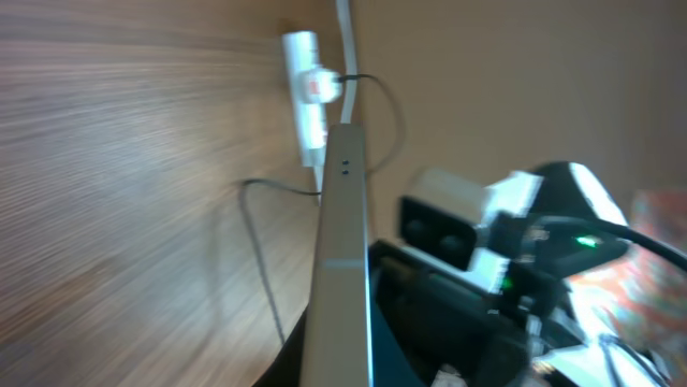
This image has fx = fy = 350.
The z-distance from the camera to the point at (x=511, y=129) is 83.4 centimeters.
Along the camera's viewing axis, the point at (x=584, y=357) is 29.5 centimeters out.
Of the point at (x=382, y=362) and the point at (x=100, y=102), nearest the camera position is the point at (x=382, y=362).
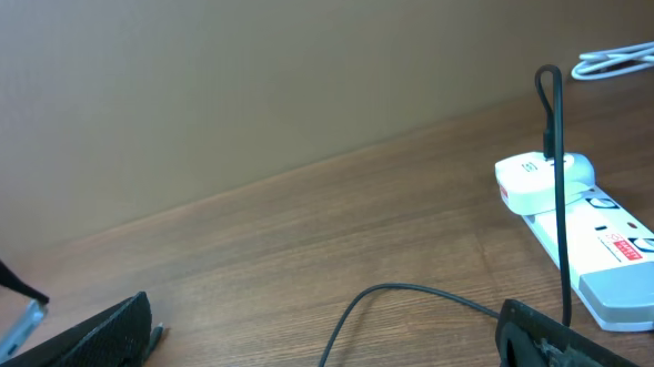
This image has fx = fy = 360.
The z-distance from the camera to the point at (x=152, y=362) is 35.4 centimeters.
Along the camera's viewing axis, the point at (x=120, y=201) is 69.1 centimeters out.
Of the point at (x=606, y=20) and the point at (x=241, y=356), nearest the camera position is the point at (x=241, y=356).
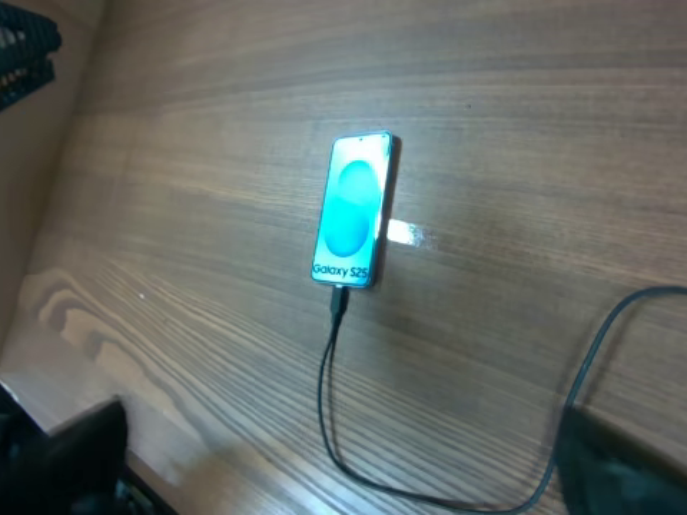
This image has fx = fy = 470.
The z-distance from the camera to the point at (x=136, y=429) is 57.4 centimeters.
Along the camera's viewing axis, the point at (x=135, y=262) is 64.3 centimeters out.
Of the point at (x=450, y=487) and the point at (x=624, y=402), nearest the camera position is the point at (x=624, y=402).
